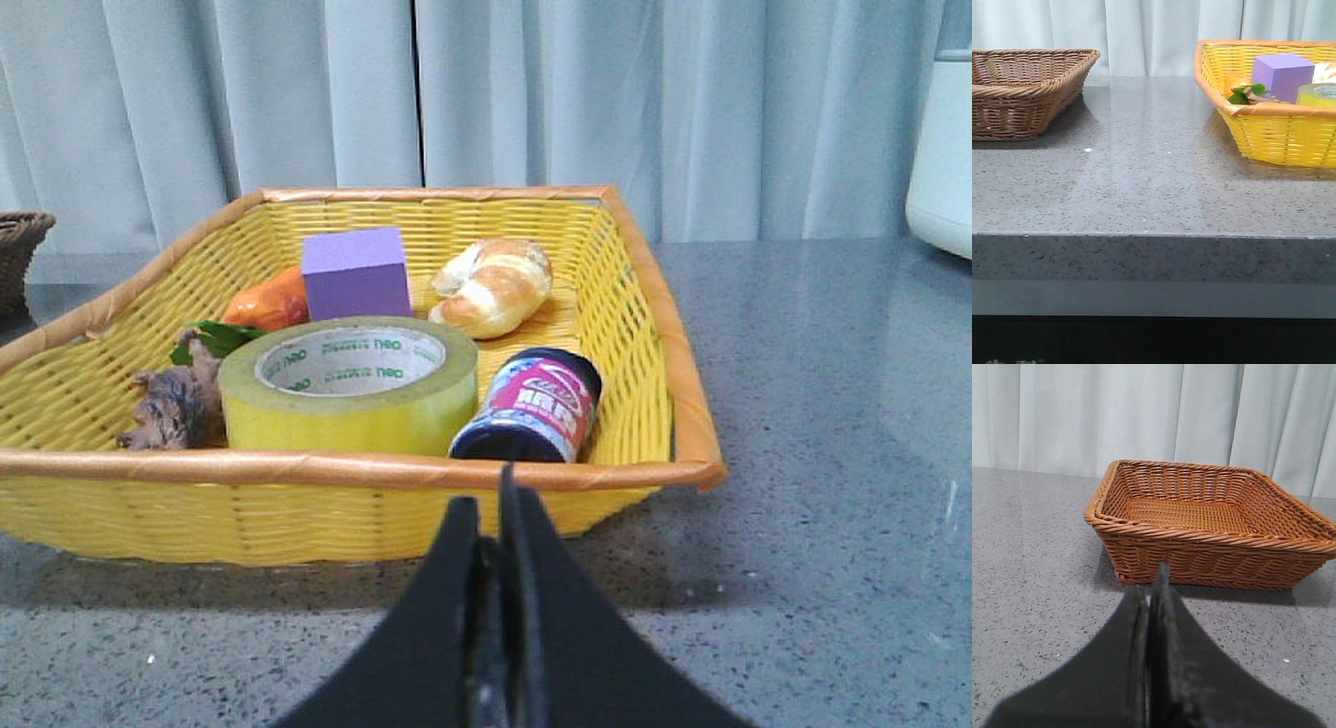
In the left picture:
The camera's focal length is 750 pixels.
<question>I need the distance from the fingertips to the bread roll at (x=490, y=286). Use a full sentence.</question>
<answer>Distance from the claw tips to the bread roll at (x=490, y=286) is estimated at 34.6 centimeters.</answer>
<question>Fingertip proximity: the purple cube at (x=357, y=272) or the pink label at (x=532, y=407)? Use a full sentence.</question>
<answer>Considering the purple cube at (x=357, y=272) and the pink label at (x=532, y=407), the one nearest the gripper tips turns out to be the pink label.</answer>
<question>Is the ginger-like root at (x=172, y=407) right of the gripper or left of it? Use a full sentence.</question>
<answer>The lateral correction needed for the ginger-like root at (x=172, y=407) is to the left.</answer>
